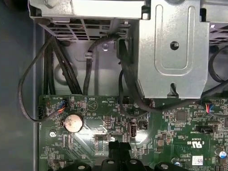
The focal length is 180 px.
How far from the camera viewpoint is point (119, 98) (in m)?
0.203

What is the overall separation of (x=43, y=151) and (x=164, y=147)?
0.142 m

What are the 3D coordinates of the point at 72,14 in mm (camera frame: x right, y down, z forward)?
(-28, -48, 119)

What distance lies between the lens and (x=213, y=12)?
4.89 inches

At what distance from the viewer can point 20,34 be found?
0.156m

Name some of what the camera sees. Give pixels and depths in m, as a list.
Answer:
- metal bracket (174, 39): 0.121 m
- coin battery (73, 122): 0.199 m

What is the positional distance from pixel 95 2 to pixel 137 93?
0.071m

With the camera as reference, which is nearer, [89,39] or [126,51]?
[126,51]

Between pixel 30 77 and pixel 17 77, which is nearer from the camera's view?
pixel 17 77

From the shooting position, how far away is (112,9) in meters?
0.120

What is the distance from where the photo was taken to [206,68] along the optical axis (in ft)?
0.405

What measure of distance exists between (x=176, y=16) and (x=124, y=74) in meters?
0.053

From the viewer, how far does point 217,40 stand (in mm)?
193

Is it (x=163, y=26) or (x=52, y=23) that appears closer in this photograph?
(x=163, y=26)

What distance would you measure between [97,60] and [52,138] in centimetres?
10.5

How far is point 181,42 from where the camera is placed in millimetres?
121

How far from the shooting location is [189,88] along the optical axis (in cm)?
12.4

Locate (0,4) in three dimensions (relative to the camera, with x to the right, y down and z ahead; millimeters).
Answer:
(-83, -60, 126)
